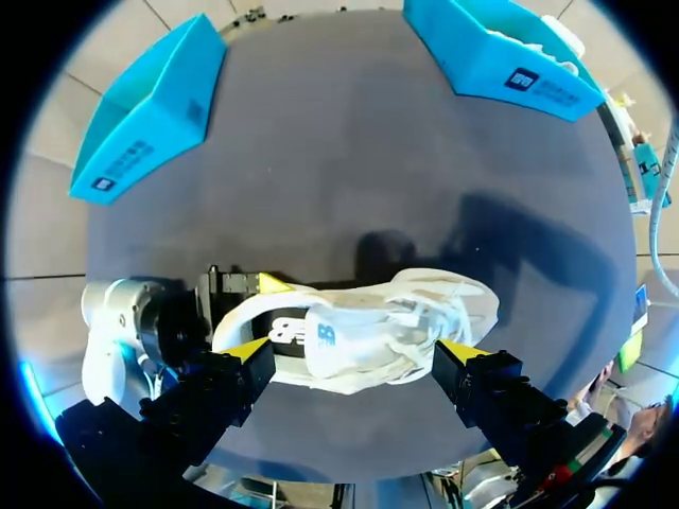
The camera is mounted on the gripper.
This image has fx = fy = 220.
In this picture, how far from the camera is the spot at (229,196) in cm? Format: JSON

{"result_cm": 26}

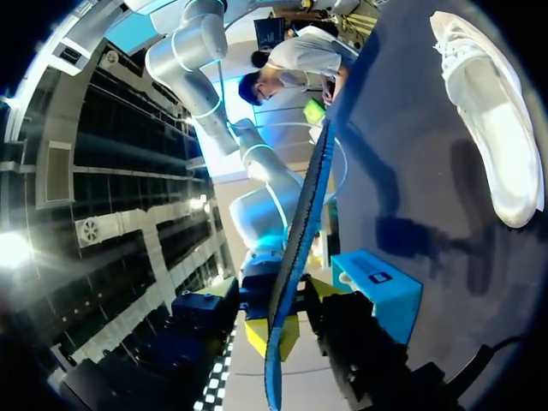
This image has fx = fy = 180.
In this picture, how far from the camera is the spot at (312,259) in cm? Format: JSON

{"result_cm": 190}

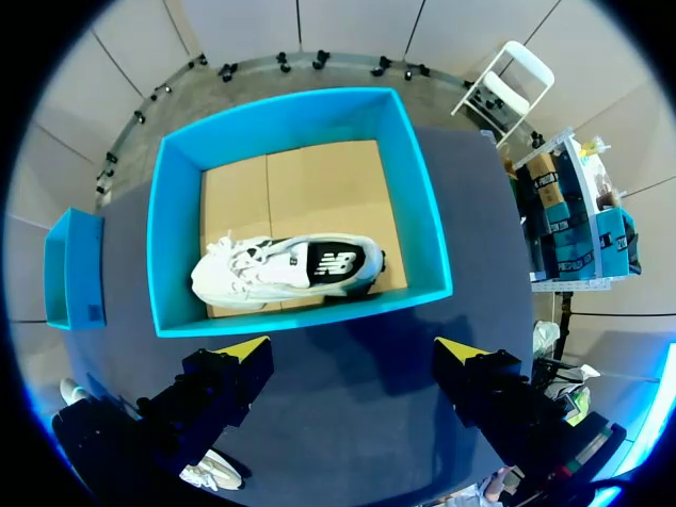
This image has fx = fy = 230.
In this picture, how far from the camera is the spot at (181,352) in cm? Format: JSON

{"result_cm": 34}

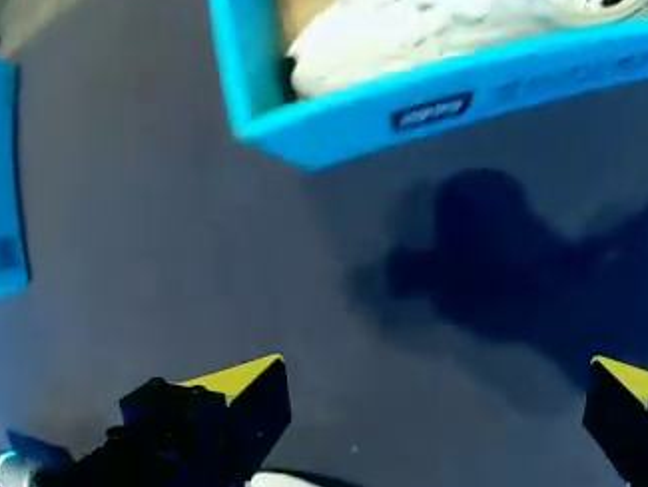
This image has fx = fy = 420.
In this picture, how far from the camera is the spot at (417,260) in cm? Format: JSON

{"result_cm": 33}

